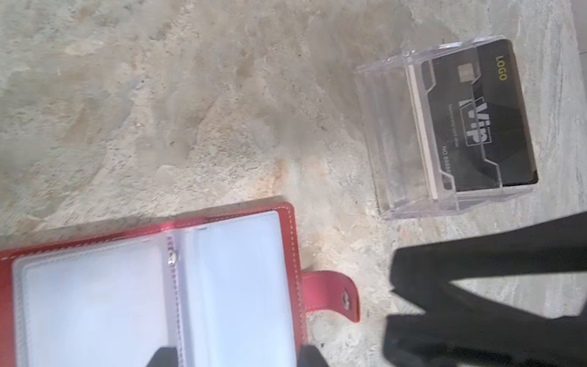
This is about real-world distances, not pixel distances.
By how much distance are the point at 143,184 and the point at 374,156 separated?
17.0 cm

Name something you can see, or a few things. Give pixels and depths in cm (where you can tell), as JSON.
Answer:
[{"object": "clear stand", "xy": [389, 121]}, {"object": "credit cards", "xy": [476, 117], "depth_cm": 27.7}, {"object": "card holder", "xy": [91, 315], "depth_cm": 15.6}]

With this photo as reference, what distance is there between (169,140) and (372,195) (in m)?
0.154

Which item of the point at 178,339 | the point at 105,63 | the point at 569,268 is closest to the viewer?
the point at 569,268

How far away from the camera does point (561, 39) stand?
0.543 meters

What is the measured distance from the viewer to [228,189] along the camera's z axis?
203mm

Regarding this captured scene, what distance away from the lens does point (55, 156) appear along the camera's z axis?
147 millimetres

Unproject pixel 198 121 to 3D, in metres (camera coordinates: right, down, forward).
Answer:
(-0.051, -0.031, 0.192)

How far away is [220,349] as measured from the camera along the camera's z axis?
19.6 centimetres

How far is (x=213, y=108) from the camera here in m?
0.198

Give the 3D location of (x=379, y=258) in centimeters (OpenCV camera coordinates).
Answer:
(5.6, 4.7, 28.0)

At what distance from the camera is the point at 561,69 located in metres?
0.533

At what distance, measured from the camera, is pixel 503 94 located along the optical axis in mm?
270

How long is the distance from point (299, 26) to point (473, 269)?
0.557 feet

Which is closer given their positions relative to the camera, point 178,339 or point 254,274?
point 178,339

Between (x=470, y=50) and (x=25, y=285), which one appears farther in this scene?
(x=470, y=50)

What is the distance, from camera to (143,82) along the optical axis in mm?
173

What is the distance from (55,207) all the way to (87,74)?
0.056 metres
